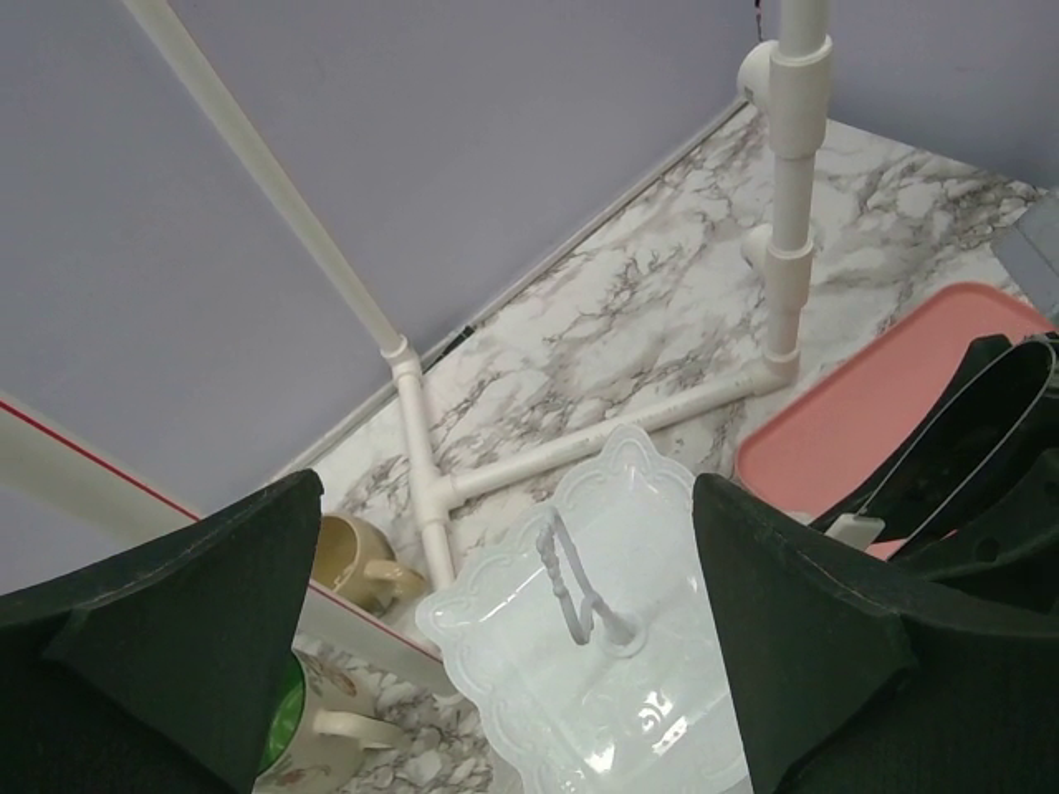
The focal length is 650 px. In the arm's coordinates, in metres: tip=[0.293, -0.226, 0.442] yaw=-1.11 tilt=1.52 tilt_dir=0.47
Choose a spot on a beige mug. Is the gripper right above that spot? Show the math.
Beige mug: at (354, 563)
Where the gripper would land: (628, 675)
Gap right in the image ≈ -0.245 m
Gap up in the image ≈ 0.146 m
Image right, in the arm's axes = (cos(yaw), sin(yaw)) = (cos(-1.11), sin(-1.11)) = (0.445, -0.896)
Image up, in the arm's axes = (-sin(yaw), cos(yaw)) = (0.896, 0.445)
Move = gap right × image right + gap up × image up = -0.245 × (0.445, -0.896) + 0.146 × (0.896, 0.445) = (0.022, 0.284) m
New position = tip + move = (0.293, -0.226) + (0.022, 0.284) = (0.315, 0.058) m
Distance to move = √(0.022² + 0.284²) = 0.285 m
Lined up (within 0.02 m)? 0.285 ≥ 0.02, so no
